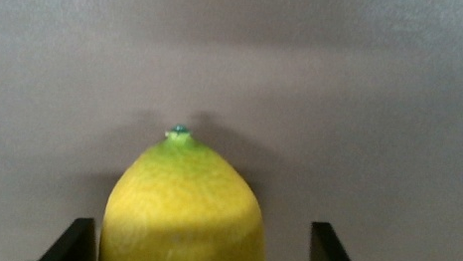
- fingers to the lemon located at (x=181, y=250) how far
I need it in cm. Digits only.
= 4.7
